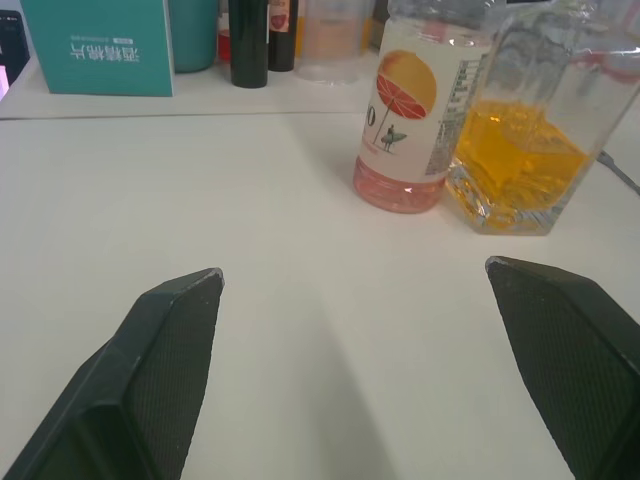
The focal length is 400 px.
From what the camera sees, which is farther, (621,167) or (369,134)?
(621,167)

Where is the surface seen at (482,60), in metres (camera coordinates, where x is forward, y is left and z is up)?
(0.198, -0.082, 0.090)

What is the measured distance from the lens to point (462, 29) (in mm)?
199

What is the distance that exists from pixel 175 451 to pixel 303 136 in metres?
0.294

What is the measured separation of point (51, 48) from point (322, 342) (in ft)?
1.033

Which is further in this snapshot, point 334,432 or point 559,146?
point 559,146

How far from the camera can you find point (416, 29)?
202 mm

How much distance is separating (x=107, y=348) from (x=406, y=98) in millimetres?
198

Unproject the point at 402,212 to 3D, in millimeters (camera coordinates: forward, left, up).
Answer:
(255, -53, 16)

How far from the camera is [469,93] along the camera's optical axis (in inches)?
8.28

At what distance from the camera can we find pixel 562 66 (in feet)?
0.647

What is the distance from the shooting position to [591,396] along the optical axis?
0.064 metres

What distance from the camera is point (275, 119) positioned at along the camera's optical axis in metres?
0.360

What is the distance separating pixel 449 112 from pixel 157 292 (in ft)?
0.622

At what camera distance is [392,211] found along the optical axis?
0.836ft

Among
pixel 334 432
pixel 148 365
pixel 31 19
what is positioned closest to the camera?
pixel 148 365

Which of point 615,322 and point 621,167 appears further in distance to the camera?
point 621,167

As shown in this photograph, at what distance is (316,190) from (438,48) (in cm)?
11.4

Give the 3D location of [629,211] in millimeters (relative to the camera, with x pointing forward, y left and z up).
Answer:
(290, -231, 19)

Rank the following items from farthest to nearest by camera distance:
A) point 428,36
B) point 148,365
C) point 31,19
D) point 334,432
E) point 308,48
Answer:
point 308,48 → point 31,19 → point 428,36 → point 334,432 → point 148,365

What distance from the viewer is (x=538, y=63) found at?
21.0 cm

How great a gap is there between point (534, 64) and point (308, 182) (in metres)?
0.151

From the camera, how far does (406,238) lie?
234mm
